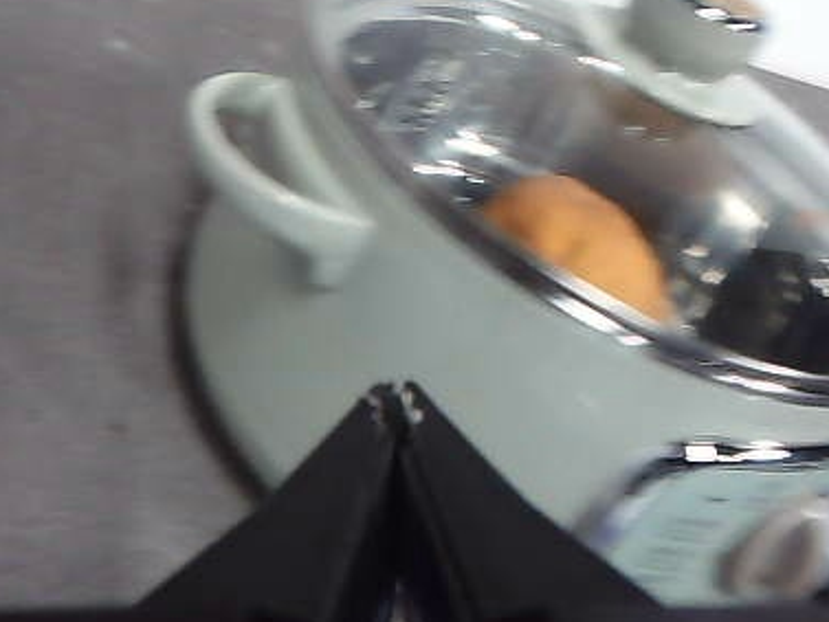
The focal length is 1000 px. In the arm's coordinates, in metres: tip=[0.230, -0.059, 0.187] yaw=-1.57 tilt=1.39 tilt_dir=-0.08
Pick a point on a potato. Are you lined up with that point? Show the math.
Potato: pixel (577, 242)
Where the gripper would land, going straight down: below the image
Error right in the image ≈ 0.100 m
Error up in the image ≈ 0.195 m
Image right, in the arm's axes = (cos(yaw), sin(yaw)) = (cos(-1.57), sin(-1.57)) = (0.001, -1.000)
Image up, in the arm's axes = (-sin(yaw), cos(yaw)) = (1.000, 0.001)
Move = error right × image right + error up × image up = 0.100 × (0.001, -1.000) + 0.195 × (1.000, 0.001) = (0.195, -0.100) m
New position = tip + move = (0.230, -0.059) + (0.195, -0.100) = (0.425, -0.159) m
Distance to move = √(0.195² + (-0.100)²) = 0.219 m
Lined up (within 0.02 m)? 0.219 ≥ 0.02, so no
